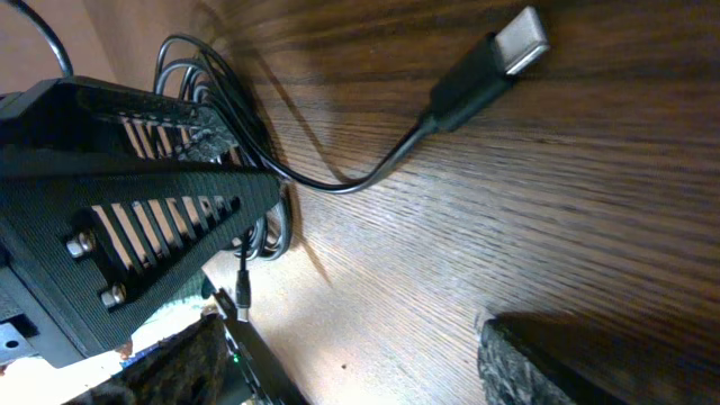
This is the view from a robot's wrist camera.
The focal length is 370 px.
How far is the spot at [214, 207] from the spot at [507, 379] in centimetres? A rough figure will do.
11cm

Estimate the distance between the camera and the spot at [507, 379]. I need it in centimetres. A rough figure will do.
8cm

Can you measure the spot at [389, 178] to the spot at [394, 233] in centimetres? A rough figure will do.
2cm

